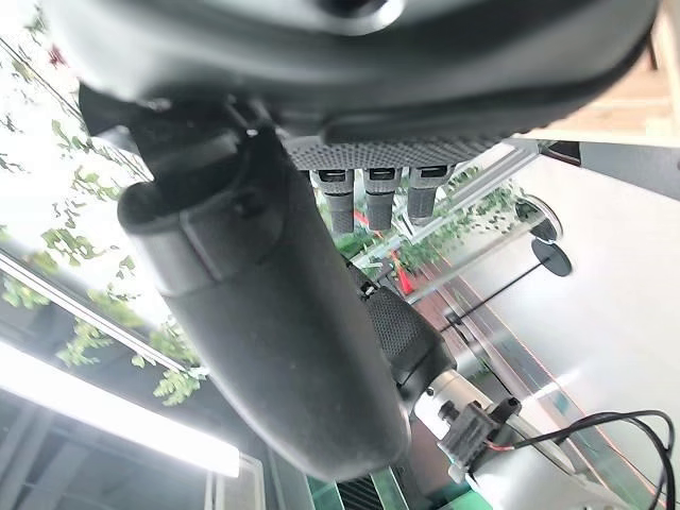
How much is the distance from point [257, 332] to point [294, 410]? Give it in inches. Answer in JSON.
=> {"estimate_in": 0.8}
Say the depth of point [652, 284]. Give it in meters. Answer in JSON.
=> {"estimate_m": 1.228}
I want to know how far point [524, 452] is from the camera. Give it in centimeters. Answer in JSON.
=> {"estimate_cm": 26.5}
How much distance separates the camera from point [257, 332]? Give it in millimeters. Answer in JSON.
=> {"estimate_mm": 62}
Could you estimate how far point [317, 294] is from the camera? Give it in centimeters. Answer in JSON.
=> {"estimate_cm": 6.6}
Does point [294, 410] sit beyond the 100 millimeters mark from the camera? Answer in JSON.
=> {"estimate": false}
